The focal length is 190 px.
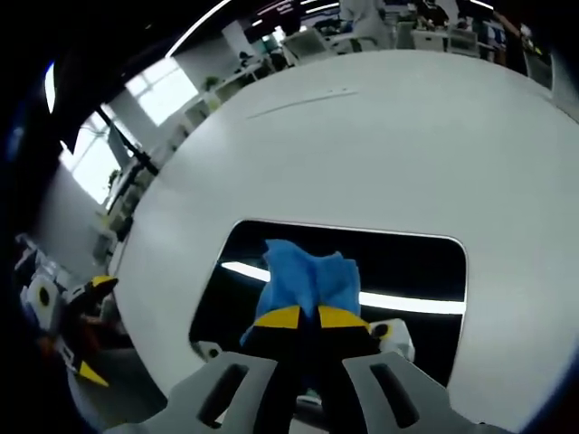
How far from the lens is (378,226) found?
0.498 ft

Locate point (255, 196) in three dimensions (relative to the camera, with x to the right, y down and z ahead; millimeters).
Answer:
(-56, -32, 237)

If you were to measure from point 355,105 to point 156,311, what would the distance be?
467 mm

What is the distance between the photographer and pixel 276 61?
3.043m

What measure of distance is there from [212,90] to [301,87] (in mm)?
3537

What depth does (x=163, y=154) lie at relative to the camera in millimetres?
3568

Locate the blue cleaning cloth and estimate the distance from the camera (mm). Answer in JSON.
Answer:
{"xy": [303, 279], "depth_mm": 116}

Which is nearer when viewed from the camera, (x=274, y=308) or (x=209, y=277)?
(x=274, y=308)

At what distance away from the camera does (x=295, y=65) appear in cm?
155.6

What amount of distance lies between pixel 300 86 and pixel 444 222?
0.530m

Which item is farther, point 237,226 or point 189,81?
point 189,81

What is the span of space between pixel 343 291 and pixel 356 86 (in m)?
0.419

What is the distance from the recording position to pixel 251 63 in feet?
10.047

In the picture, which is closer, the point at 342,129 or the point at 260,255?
the point at 260,255

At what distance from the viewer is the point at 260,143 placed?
320mm

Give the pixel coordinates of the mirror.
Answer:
(407,271)

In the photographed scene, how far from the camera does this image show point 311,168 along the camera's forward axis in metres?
0.224

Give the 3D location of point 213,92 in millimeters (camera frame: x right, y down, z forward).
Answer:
(-1597, -2404, 2684)

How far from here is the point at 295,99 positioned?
39.4cm
